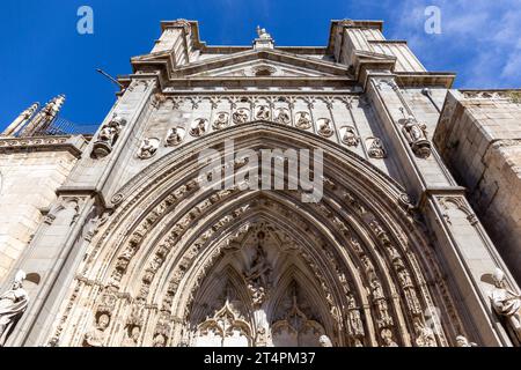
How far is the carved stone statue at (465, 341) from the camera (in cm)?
539.1
